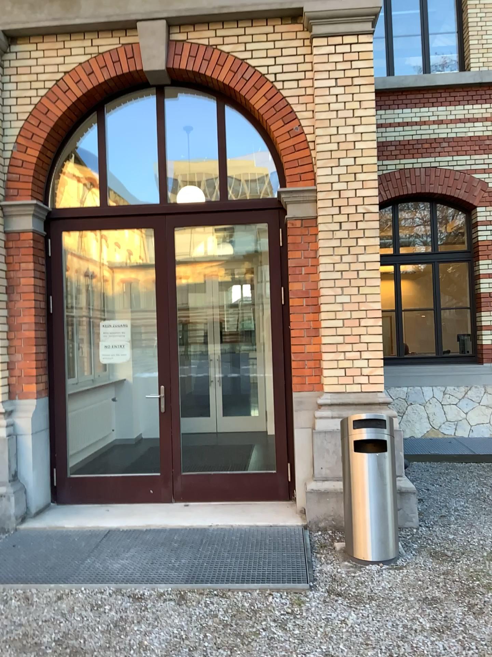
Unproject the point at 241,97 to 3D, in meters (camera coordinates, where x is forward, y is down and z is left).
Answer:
(4.98, -2.04, 0.04)

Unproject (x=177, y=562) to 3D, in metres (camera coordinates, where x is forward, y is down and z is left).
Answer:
(3.83, 1.68, 0.48)

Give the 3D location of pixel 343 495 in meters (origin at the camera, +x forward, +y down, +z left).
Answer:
(4.52, 1.43, -0.81)

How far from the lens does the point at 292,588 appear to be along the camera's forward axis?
345 centimetres

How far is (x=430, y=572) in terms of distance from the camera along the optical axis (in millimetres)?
3635

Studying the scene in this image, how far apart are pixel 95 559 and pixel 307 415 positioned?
2.01 metres

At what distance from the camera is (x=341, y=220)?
4.72 metres

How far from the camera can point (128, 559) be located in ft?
12.7

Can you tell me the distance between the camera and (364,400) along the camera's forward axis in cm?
459

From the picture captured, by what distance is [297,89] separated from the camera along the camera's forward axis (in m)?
4.89

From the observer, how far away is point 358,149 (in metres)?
4.73

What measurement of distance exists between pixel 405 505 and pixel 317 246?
7.65ft

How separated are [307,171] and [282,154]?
32 centimetres

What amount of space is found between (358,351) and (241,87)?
259 centimetres

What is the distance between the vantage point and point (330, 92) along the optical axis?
4.75 m

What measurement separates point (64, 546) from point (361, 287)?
10.3ft

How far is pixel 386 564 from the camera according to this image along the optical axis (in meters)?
3.76
